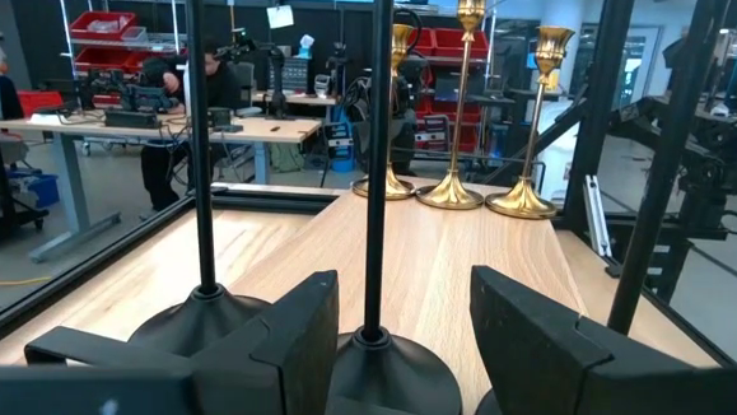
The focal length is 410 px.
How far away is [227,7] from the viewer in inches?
191.50

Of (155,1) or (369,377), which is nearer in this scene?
(369,377)

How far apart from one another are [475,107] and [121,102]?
358.6 cm

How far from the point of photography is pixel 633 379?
0.161 ft

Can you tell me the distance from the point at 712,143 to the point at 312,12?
4821 millimetres

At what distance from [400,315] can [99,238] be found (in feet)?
10.125

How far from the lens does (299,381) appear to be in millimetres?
68

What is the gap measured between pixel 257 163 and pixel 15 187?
169.3cm

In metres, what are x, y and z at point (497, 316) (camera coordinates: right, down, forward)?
(0.027, 0.023, 0.086)

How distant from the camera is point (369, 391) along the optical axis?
0.137 meters

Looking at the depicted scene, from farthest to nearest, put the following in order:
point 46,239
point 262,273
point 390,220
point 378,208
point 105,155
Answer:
1. point 105,155
2. point 46,239
3. point 390,220
4. point 262,273
5. point 378,208

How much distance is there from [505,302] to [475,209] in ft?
1.044

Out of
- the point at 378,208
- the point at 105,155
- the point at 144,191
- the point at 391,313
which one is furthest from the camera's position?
the point at 105,155

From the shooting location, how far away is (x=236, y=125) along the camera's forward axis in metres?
2.286

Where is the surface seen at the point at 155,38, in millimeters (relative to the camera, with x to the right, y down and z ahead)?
(-2414, -1913, 4680)

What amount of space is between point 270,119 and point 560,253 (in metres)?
2.550

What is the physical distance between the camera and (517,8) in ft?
14.493

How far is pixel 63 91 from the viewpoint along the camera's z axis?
2548 millimetres

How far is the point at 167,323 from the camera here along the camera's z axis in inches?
6.68

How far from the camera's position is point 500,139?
451.6 centimetres

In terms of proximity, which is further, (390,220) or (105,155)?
(105,155)

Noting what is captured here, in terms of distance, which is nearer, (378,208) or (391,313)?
(378,208)

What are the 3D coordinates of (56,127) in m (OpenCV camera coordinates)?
(-1.568, -0.399, 2.061)
